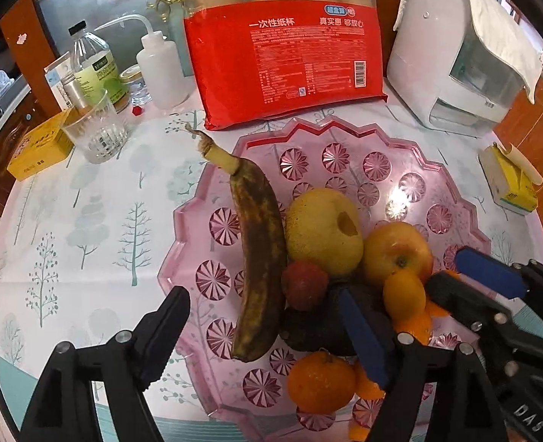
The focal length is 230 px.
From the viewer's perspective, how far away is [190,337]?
12.2 cm

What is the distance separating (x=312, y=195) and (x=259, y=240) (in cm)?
5.1

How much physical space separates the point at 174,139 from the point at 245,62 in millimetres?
140

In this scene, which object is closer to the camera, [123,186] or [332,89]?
[123,186]

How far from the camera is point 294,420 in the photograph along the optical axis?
0.11 m

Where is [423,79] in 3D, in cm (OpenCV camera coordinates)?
(24.0, -22.3, 25.7)

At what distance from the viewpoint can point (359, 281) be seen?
0.572 feet

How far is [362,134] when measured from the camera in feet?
0.67

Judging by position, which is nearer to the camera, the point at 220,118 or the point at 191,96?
the point at 220,118

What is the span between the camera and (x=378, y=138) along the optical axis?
0.20 meters

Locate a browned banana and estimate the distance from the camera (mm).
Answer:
[257, 260], 162 mm

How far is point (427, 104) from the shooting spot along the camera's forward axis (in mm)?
274

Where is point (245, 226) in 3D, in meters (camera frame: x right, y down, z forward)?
(-0.018, 0.004, 0.164)

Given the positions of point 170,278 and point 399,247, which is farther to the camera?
point 399,247

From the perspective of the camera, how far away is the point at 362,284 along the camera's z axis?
16.1 cm

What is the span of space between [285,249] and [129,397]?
0.14 m

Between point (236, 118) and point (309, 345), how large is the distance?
251mm

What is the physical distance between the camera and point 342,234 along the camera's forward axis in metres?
0.16

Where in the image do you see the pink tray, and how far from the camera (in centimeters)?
[339, 138], 20.8 centimeters
